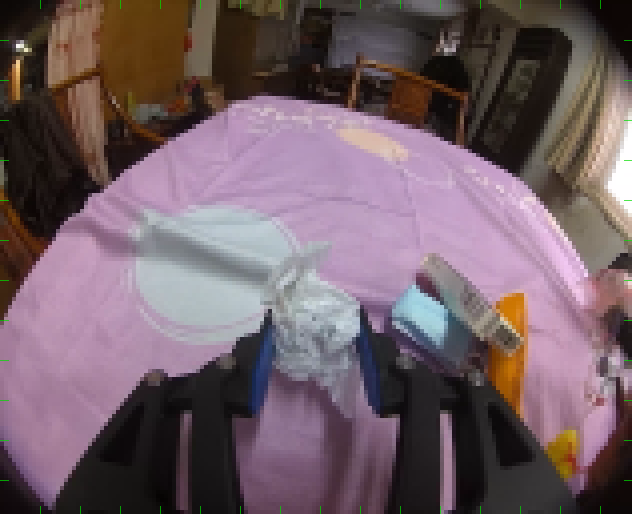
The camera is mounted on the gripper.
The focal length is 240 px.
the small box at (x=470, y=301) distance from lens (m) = 0.123
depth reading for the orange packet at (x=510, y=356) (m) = 0.109
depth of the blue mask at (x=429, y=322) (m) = 0.143
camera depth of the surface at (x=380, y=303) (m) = 0.178
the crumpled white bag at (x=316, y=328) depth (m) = 0.102
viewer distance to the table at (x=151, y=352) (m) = 0.122
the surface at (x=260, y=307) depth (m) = 0.162
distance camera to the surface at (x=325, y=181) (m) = 0.297
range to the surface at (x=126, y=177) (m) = 0.231
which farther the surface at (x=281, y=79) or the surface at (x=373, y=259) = surface at (x=281, y=79)
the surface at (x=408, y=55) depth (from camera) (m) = 3.310
